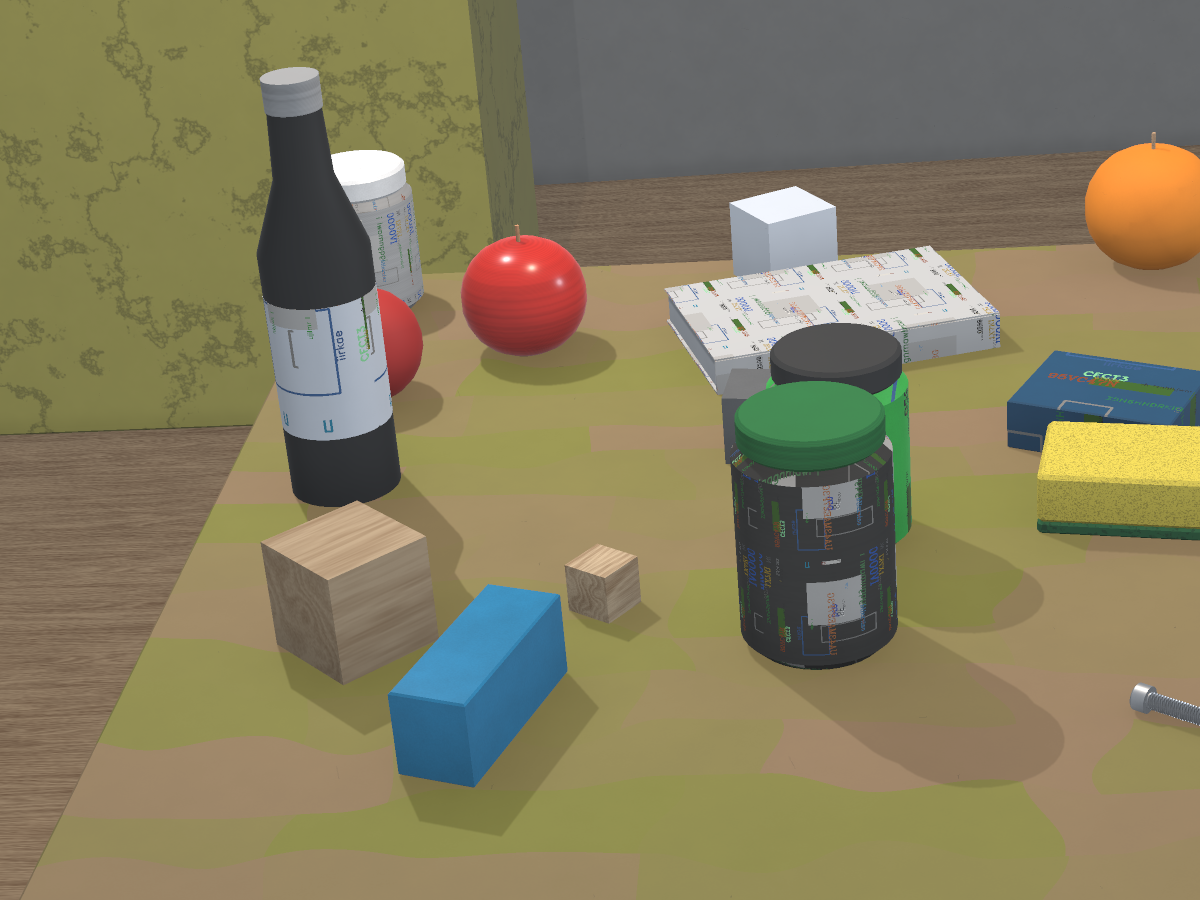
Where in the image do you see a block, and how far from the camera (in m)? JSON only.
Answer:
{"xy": [782, 231], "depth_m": 1.471}

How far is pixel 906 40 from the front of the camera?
13.861 feet

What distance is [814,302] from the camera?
1.416m

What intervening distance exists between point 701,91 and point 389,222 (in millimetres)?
2871

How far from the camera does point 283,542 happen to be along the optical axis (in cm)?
111.4

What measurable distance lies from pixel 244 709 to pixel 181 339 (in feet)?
7.938

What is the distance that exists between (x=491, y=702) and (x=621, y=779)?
0.214 ft

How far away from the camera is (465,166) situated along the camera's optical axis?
3.296 metres

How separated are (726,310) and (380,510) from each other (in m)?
0.273

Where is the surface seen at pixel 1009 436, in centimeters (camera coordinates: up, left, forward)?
(0.7, -22.0, 126.5)

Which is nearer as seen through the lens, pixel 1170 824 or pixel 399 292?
pixel 1170 824

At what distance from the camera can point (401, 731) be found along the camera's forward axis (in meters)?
1.017

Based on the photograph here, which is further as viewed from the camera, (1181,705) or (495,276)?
(495,276)

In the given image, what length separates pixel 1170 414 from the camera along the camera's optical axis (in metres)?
1.226

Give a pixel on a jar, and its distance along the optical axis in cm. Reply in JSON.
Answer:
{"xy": [814, 524], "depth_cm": 104.0}

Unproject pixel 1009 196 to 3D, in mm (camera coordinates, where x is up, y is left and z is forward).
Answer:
(443, -716, 4123)

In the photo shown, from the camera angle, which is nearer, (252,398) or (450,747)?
(450,747)

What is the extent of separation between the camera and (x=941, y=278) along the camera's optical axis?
1434 mm

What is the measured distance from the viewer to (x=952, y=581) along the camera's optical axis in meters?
1.143
